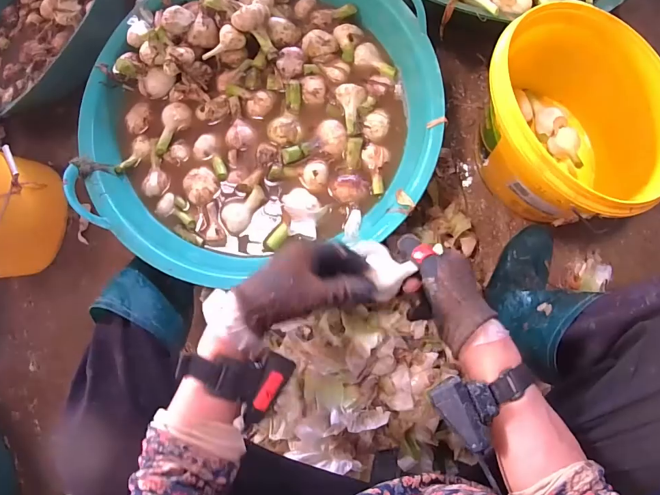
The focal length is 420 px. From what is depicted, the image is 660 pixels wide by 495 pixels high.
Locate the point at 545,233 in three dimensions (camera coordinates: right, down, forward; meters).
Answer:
(0.338, -0.029, 0.598)

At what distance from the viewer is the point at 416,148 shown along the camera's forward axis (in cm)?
53.9

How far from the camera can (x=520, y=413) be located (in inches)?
12.48

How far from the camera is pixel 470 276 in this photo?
380 mm

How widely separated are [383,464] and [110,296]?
411 mm

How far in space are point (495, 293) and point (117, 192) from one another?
579 mm

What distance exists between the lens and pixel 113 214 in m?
0.551

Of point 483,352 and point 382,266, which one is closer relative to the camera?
point 483,352

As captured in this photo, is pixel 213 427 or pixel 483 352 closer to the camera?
pixel 213 427

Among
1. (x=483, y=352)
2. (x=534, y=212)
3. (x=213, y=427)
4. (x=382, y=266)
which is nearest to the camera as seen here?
(x=213, y=427)

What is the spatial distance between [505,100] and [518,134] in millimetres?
39

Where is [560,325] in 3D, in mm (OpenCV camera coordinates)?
(245, 75, 392)

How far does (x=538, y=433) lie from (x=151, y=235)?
536mm

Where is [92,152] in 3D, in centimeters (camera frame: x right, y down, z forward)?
(-37.1, -16.2, 58.5)

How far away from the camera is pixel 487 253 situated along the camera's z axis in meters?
0.645

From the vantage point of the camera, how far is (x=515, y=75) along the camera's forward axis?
0.610 metres

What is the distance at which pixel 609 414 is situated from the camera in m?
0.297

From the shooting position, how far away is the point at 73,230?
0.755 metres

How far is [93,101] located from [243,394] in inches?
21.53

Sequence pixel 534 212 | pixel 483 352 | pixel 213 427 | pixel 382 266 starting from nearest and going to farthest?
pixel 213 427 < pixel 483 352 < pixel 382 266 < pixel 534 212

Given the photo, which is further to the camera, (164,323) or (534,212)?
(534,212)

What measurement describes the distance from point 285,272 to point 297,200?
0.772 feet

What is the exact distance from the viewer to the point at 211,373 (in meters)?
0.326
